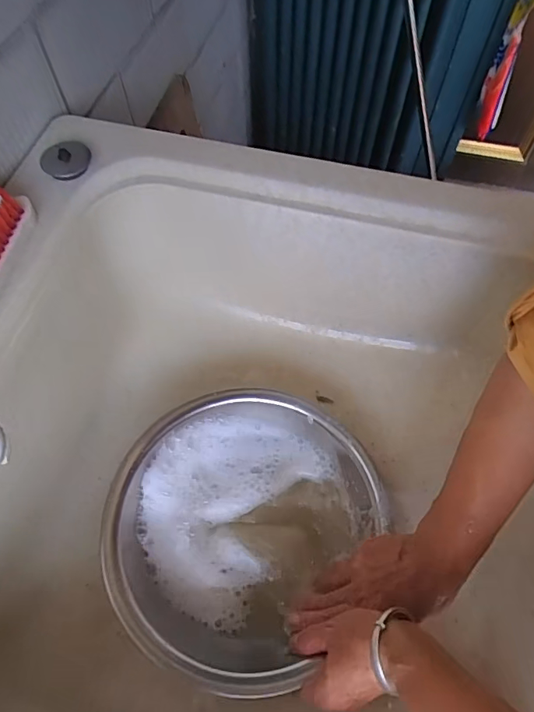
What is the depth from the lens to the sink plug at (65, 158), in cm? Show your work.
Edge pixels: (39, 160), (91, 160)
True span across the view: about 4.8 cm
Span in pixels = 91 - 39 = 52 px
Focal length: about 460 px
Depth = focal length * true span / span in pixels = 460 * 4.8 / 52 = 42.5 cm
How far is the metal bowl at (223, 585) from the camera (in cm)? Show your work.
Edge pixels: (301, 401), (162, 666)
True span across the view: about 29.2 cm
Span in pixels = sqrt((301 - 162)^2 + (666 - 401)^2) = 299 px
Depth = focal length * true span / span in pixels = 460 * 29.2 / 299 = 44.9 cm
